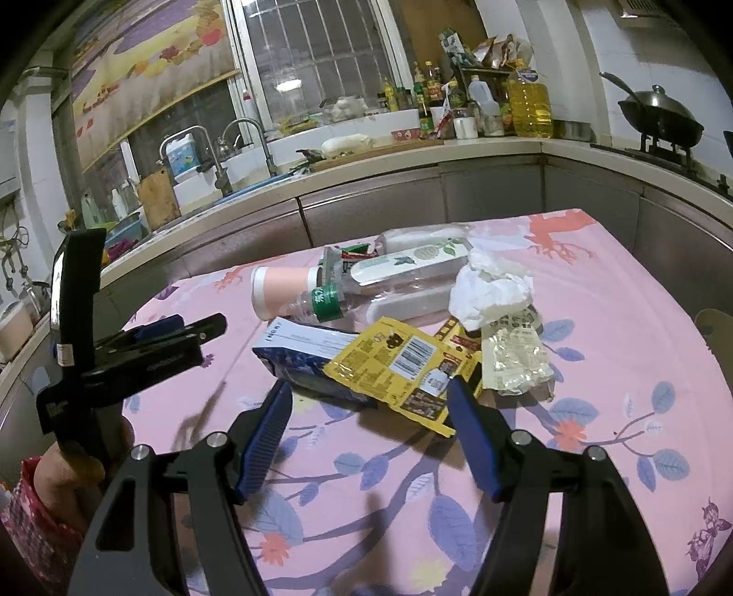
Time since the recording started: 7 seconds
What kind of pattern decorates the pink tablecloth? It has a pattern of branches, leaves and flowers.
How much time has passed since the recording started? 7 seconds have passed since the recording started.
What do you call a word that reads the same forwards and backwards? A word that reads the same in both directions is called a palindrome.
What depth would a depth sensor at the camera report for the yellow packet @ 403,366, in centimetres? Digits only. 19.9
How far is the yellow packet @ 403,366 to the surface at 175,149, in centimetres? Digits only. 136.0
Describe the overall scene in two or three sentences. This is a kitchen with a table in the middle, where packaging, plastic bottles and crumpled tissue are piled together. Behind it, a long counter with a sink, bottles and a stove runs beneath the windows. A hand holds black gripper equipment at the left, and dark gripper fingers reach in from the bottom.
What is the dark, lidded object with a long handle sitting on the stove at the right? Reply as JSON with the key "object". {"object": "frying pan"}
